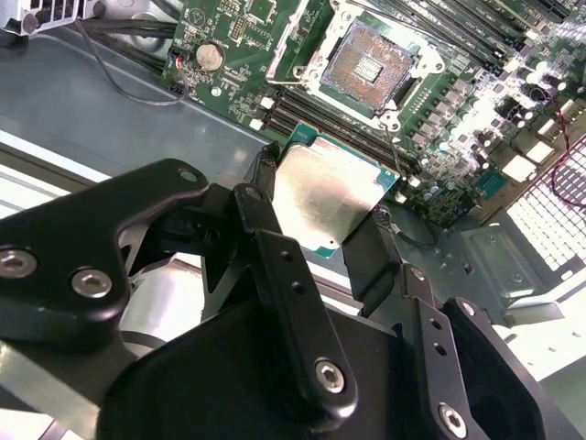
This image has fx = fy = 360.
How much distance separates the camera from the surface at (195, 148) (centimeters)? 25.6
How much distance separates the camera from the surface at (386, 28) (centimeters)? 26.5
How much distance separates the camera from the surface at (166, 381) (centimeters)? 5.7
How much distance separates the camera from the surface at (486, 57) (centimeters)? 27.4
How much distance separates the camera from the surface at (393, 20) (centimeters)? 26.2
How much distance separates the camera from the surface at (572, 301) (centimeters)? 23.8
